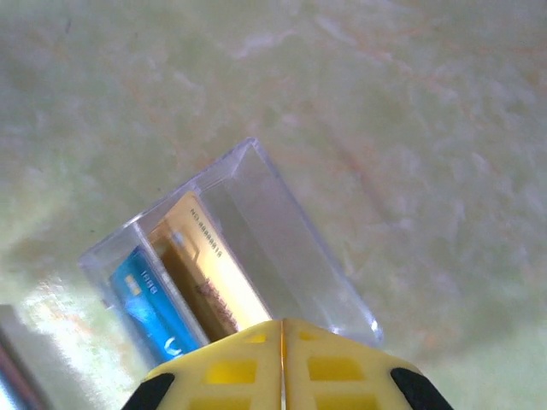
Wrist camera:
Can you say whether the gripper must move left to come in line with the blue credit card located at 147,303, which is not moving? Write 1 for yes and 0 for no.

1

Along the camera's axes, how far is it from the yellow-orange credit card located at 211,282 to the blue credit card located at 147,303 in each of left/right, up/down and forward/back?

Left by 1.4 inches / down by 0.5 inches / forward by 0.4 inches

